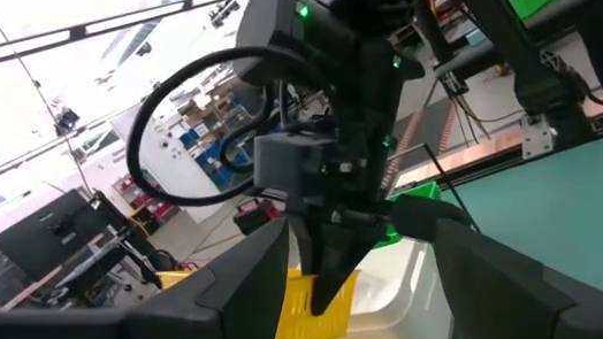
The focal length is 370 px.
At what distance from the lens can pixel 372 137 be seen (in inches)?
10.43

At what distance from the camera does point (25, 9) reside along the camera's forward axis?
333.1 cm

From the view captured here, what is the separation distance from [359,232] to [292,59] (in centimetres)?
12.4

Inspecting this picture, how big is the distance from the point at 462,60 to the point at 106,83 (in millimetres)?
4448

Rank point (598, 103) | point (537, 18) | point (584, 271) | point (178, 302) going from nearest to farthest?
point (178, 302) → point (584, 271) → point (598, 103) → point (537, 18)

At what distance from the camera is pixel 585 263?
41.6cm

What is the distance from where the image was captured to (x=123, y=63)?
4.53m

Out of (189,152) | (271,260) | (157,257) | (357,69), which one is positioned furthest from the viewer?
(189,152)

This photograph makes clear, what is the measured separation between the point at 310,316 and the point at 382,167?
0.396ft

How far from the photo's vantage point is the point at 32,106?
4.12m

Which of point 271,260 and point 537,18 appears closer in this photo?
point 271,260

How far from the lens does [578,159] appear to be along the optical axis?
57.4 cm

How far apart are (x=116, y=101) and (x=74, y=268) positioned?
2163 mm

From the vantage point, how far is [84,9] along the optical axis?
11.848ft

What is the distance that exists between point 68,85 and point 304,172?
4.87 metres

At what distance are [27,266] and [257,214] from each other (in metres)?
1.83

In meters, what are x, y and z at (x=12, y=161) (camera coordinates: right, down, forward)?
(-2.968, -0.083, 4.030)

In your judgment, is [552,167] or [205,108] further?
[205,108]

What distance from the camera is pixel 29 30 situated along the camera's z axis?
11.064 feet

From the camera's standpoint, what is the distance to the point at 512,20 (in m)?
0.48

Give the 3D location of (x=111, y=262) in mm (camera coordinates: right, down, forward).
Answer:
(-1638, 806, 3330)

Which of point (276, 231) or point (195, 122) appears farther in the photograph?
point (195, 122)

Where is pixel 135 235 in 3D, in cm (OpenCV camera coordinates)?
(-147.3, 58.4, 342.4)
